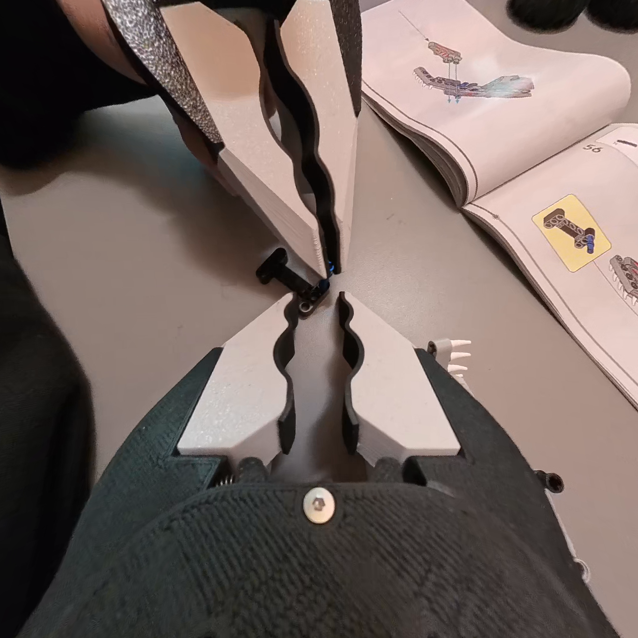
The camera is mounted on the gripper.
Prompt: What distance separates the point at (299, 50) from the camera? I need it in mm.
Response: 100

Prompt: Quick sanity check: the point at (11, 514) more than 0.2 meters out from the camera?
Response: no

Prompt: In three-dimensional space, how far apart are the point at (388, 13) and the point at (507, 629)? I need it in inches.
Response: 13.8

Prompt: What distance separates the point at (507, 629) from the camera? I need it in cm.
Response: 3.7

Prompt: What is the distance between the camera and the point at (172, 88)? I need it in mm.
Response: 87

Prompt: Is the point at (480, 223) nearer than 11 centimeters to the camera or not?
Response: no

